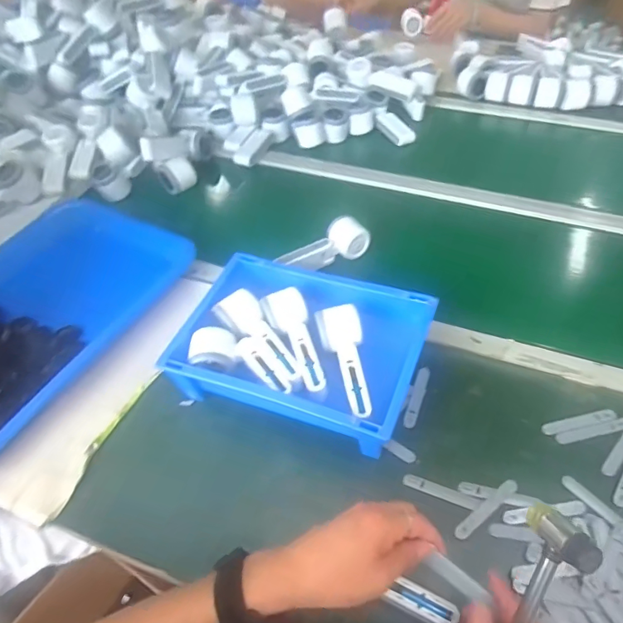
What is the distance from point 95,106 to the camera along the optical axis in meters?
1.036

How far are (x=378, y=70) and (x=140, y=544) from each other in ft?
3.553

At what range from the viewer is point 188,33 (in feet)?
3.920

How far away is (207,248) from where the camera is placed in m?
1.191

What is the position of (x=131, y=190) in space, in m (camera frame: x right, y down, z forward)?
(-0.355, -0.234, 0.981)

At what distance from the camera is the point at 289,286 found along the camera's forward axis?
0.623 m

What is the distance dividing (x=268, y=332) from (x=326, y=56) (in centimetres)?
80.0

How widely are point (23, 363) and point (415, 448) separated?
2.060 feet

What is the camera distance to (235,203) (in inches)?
46.74

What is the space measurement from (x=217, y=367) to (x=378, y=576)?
1.089 ft

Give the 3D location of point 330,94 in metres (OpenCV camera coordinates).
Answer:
(0.049, -0.457, 1.022)

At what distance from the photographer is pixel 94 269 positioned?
3.309ft

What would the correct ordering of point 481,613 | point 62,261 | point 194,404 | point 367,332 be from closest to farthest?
point 481,613
point 367,332
point 194,404
point 62,261

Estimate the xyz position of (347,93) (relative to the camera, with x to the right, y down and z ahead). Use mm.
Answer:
(88, -464, 1027)

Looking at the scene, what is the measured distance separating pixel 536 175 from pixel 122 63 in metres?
0.981

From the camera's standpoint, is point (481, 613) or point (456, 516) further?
point (456, 516)

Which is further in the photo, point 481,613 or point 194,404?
point 194,404

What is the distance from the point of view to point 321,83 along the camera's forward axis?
1050mm

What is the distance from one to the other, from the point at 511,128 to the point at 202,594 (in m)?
1.139

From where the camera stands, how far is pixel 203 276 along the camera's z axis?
811 mm

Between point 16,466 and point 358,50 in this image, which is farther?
point 358,50

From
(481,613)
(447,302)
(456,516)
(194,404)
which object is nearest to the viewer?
(481,613)

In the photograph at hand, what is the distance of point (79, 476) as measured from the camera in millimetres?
582
